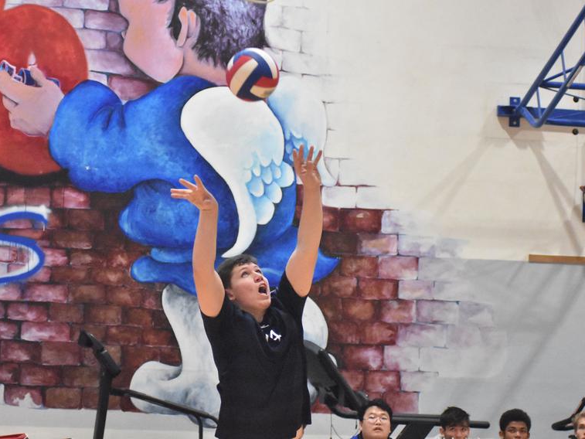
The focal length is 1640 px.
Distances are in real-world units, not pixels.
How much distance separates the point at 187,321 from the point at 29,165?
179cm

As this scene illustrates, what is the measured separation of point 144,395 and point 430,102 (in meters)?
3.86

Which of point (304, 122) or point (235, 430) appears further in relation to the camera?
point (304, 122)

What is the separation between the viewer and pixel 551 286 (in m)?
13.9

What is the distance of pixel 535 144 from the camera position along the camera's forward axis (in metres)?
14.1

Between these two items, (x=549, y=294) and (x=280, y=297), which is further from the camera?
(x=549, y=294)

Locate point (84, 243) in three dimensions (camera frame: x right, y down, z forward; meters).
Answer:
(-1.67, 0.19, 13.19)

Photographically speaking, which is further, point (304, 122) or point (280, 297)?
point (304, 122)

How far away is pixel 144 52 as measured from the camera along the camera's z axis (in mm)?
13451

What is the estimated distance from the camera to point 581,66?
12.1 m

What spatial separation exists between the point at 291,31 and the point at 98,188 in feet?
6.88

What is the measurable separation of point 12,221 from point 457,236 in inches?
145

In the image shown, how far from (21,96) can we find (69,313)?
1813mm

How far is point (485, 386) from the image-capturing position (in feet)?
44.5

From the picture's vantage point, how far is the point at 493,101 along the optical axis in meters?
14.0

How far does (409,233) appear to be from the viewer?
13.7 metres

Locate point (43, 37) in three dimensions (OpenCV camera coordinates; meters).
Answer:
(-2.03, -1.48, 13.42)

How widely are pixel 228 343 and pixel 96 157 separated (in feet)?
22.6

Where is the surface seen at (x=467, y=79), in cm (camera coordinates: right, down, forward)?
(149, -119, 1399)

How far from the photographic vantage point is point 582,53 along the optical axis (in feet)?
46.7

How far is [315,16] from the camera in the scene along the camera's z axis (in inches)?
542
